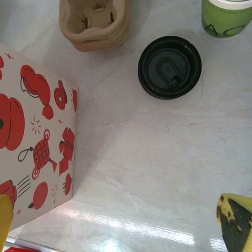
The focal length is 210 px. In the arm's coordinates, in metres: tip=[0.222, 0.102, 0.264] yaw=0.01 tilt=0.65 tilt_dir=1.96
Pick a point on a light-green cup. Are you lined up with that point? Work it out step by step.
Light-green cup: pixel (232, 16)
Going straight down, the gripper lands at: (157, 169)
Offset right in the picture ≈ 0.104 m
Offset up in the picture ≈ 0.187 m
Picture right, in the arm's axes = (cos(yaw), sin(yaw)) = (cos(0.01), sin(0.01)) = (1.000, 0.010)
Picture up, in the arm's axes = (-sin(yaw), cos(yaw)) = (-0.010, 1.000)
Move = offset right * picture right + offset up * picture up = 0.104 * (1.000, 0.010) + 0.187 * (-0.010, 1.000) = (0.102, 0.188) m
New position = tip + move = (0.222, 0.102) + (0.102, 0.188) = (0.324, 0.290) m
Length of the move = sqrt(0.102^2 + 0.188^2) = 0.214 m
Lined up (within 0.02 m)? 0.214 >= 0.02, so no
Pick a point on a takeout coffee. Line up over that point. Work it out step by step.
Takeout coffee: pixel (170, 67)
Going straight down, the gripper lands at: (157, 169)
Offset right in the picture ≈ 0.030 m
Offset up in the picture ≈ 0.156 m
Picture right, in the arm's axes = (cos(yaw), sin(yaw)) = (cos(0.01), sin(0.01)) = (1.000, 0.010)
Picture up, in the arm's axes = (-sin(yaw), cos(yaw)) = (-0.010, 1.000)
Move = offset right * picture right + offset up * picture up = 0.030 * (1.000, 0.010) + 0.156 * (-0.010, 1.000) = (0.028, 0.156) m
New position = tip + move = (0.222, 0.102) + (0.028, 0.156) = (0.250, 0.258) m
Length of the move = sqrt(0.028^2 + 0.156^2) = 0.158 m
Lined up to begin with (within 0.02 m)? 0.158 >= 0.02, so no
